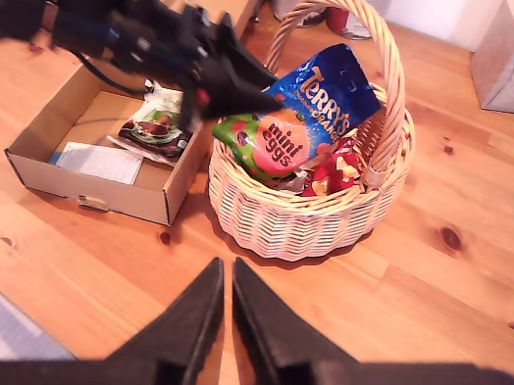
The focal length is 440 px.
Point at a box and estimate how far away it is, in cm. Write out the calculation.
Pixel: (500, 59)
Endpoints: (499, 11), (499, 110)
Apparent span = 110 - 11 = 99 px
Real span ≈ 14.1 cm
Depth = focal length * real span / apparent span = 440 * 14.1 / 99 = 62.7 cm
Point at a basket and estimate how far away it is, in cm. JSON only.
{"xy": [278, 224], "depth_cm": 42.2}
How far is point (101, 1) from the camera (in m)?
0.314
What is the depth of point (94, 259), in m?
0.491
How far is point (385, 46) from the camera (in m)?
0.328
